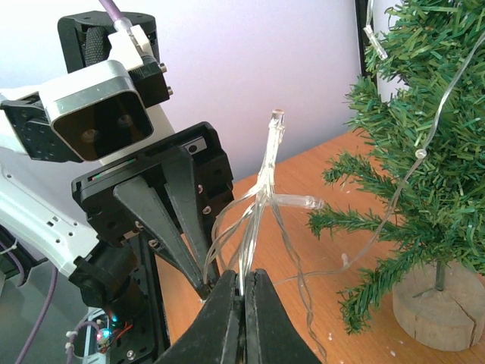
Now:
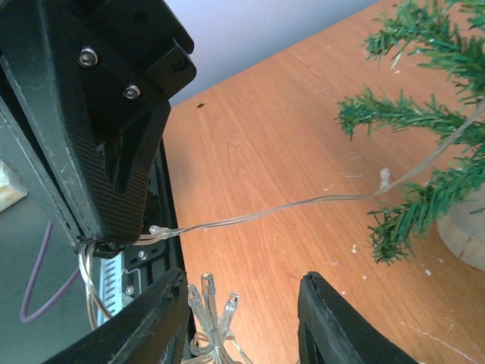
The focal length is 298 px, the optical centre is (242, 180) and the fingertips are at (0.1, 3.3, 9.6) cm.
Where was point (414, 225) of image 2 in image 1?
[371, 300]
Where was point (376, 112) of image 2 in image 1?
[334, 219]
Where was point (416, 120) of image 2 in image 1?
[361, 224]
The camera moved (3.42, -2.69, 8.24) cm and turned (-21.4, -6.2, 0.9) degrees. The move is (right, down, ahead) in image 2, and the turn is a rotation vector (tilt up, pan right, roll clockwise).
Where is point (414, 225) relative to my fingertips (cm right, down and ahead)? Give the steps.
Same point in image 1: (371, 300)
Lens distortion: small
Corrected for the turn = (371, 300) rotated by (21.4, 6.2, -0.9) degrees = (401, 183)
Shift in y = 183 - 225 = -42 px
Pixels from centre = 183 - 180 = 3 px
Depth = (focal length × move down - pixels from centre × move ahead) / shift = (298 × (-2.69) - 3 × 8.24) / (-42) = (-801.62 - 24.72) / (-42) = -826.34 / (-42) = 19.7 cm
Right of the camera ≈ 11.6 cm
Down from the camera ≈ 3.0 cm
From the fingertips = (right, down, depth) - fingertips = (11.6, 3.0, 19.7) - (0.1, 3.3, 9.6) = (11.5, -0.3, 10.1) cm
Would the fingertips close on that exact spot? no
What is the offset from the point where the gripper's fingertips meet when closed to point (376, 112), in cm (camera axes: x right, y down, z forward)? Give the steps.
Same point in image 1: (334, 219)
Lens distortion: small
Corrected for the turn = (334, 219) rotated by (21.4, 6.2, -0.9) degrees = (373, 103)
Shift in y = 103 - 112 = -9 px, too small to triangulate
Estimated depth ≈ 23.9 cm
Right of the camera ≈ 10.9 cm
Down from the camera ≈ -5.5 cm
From the fingertips = (right, down, depth) - fingertips = (10.9, -5.5, 23.9) - (0.1, 3.3, 9.6) = (10.8, -8.8, 14.3) cm
Would the fingertips close on that exact spot? no
